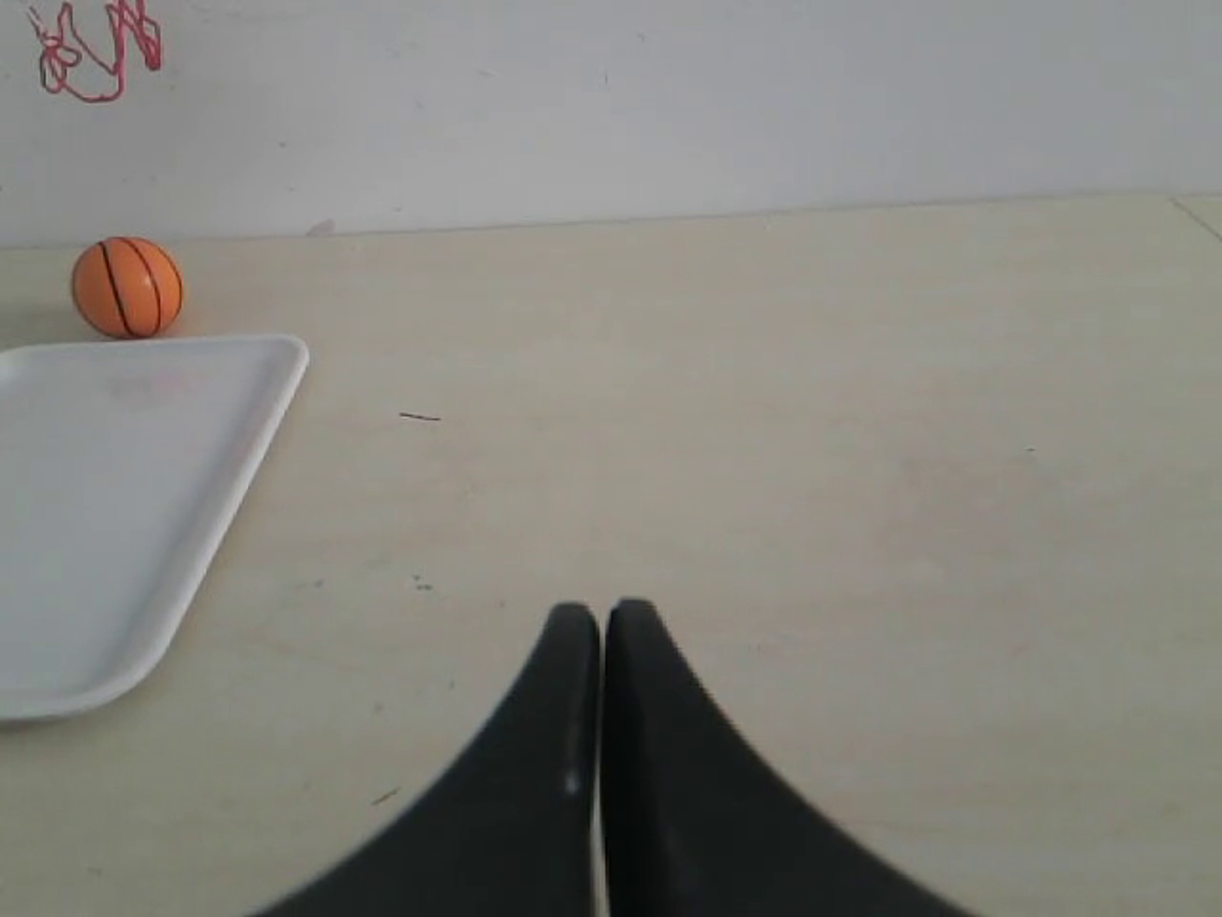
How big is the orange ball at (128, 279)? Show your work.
Physical size ≈ 5.8 cm
Endpoints: (128, 237), (128, 337)
Apparent size = 337 − 237 = 100 px
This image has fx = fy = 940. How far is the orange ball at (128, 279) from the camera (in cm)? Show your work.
Depth = focal length × physical size / apparent size = 940 × 5.8 / 100 = 54.5 cm
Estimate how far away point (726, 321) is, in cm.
55.2
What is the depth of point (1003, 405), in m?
0.468
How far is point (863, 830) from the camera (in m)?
0.290
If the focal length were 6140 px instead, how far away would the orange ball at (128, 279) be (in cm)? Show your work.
Depth = focal length × physical size / apparent size = 6140 × 5.8 / 100 = 356.1 cm
